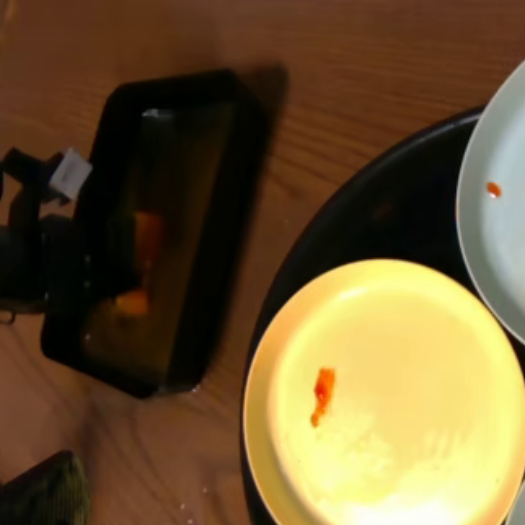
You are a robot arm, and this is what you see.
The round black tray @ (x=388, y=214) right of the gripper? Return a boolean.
true

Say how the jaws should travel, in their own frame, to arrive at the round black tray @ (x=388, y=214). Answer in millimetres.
50 millimetres to the right / 27 millimetres down / 266 millimetres forward

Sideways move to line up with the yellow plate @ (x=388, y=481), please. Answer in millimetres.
46 millimetres to the right

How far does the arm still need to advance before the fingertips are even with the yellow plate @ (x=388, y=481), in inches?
6.6 inches

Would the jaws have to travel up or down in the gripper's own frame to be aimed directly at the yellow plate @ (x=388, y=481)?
down

